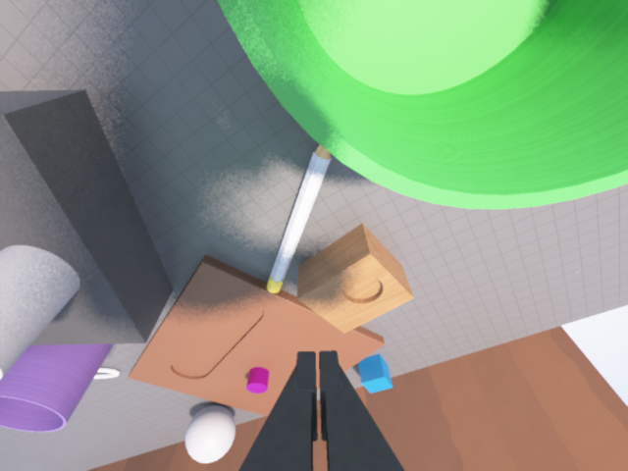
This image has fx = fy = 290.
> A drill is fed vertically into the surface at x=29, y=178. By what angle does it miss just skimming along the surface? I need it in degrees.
90°.
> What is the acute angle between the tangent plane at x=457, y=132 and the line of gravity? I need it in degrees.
5°.
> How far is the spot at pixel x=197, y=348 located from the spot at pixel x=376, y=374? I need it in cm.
17.7 centimetres.
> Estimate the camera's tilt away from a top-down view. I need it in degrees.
37°.
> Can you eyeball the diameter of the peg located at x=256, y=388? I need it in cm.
2.1 centimetres.
